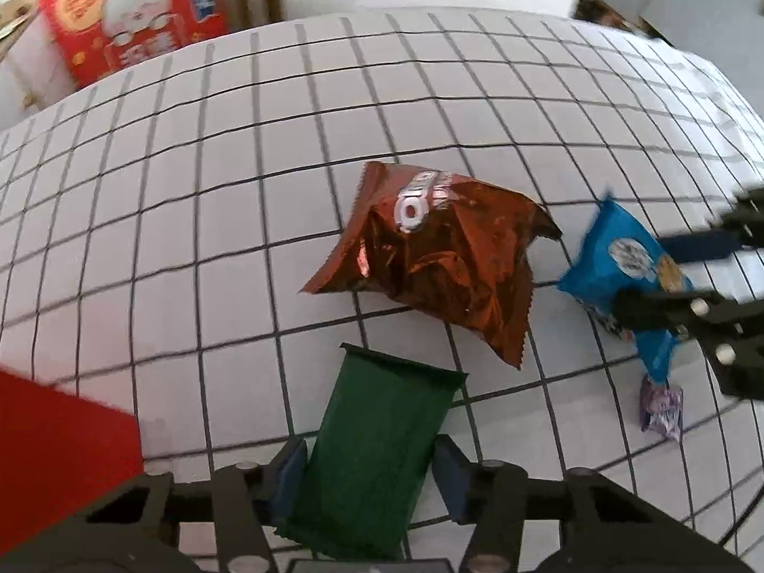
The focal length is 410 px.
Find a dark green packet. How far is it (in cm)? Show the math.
Pixel: (387, 409)
Endpoints: (317, 437), (425, 474)
Size in pixels = sqrt((425 - 317)^2 + (474 - 437)^2) = 114 px
Real size ≈ 4.1 cm
Depth = focal length * real size / size in pixels = 410 * 4.1 / 114 = 14.7 cm
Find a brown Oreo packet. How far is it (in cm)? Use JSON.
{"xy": [442, 241], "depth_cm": 14.4}
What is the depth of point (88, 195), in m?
0.210
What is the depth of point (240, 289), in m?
0.189
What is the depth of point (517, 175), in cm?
21.0
